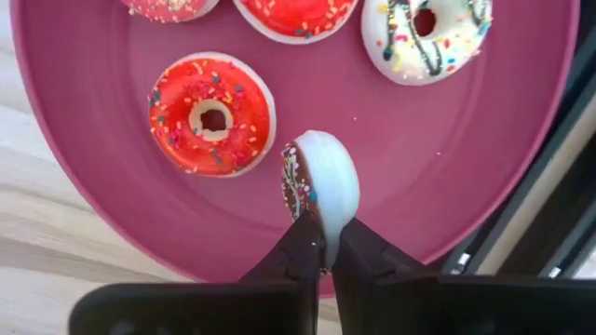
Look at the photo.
### What's the red-iced donut @ <211, 113>'s width in centimeters? Round it. Use a full sentence.
The physical width of the red-iced donut @ <211, 113> comes out to 5 cm.

### Estimate the real-world distance between the pink plate @ <441, 139> and the red-iced donut @ <211, 113>. (in centimeters) Round it. Use a full sentence.
The estimated distance from the red-iced donut @ <211, 113> to the pink plate @ <441, 139> is 10 cm.

### What depth does the camera see the red-iced donut @ <211, 113> at in centimeters? Round it. Use a full sentence.
Measured from the camera, the red-iced donut @ <211, 113> is 12 cm away.

